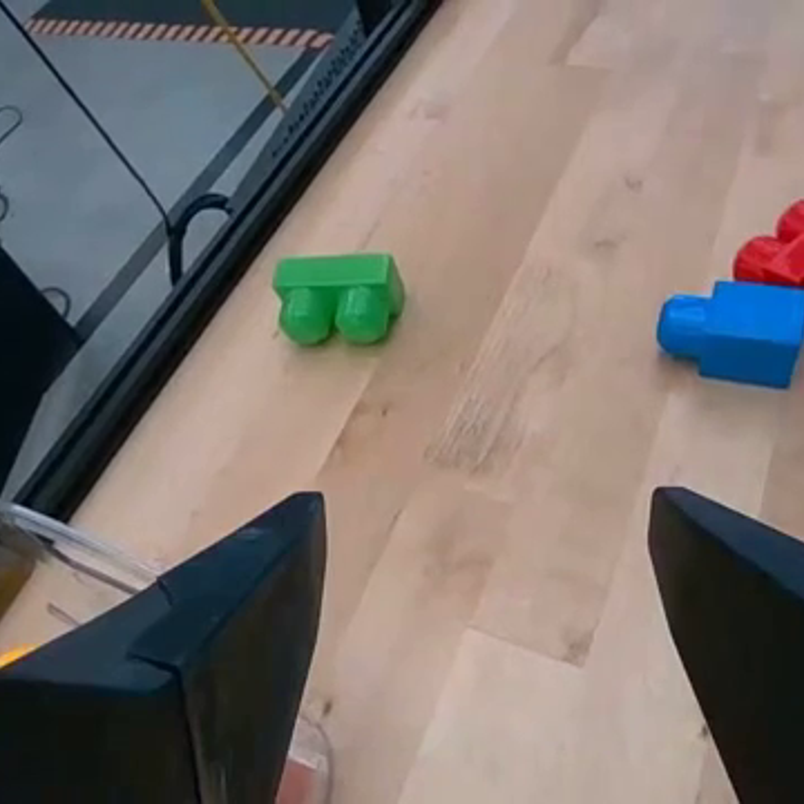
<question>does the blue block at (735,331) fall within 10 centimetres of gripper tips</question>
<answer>No</answer>
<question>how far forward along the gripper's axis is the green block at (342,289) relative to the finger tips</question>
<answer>27.5 centimetres</answer>
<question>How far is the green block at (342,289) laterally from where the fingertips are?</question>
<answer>Left 5.1 centimetres</answer>
